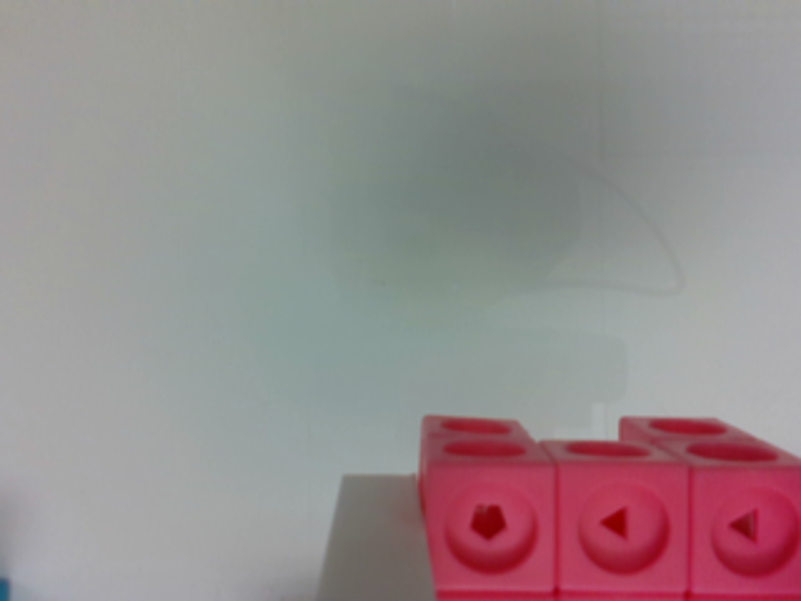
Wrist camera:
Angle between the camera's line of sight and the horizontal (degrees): 88
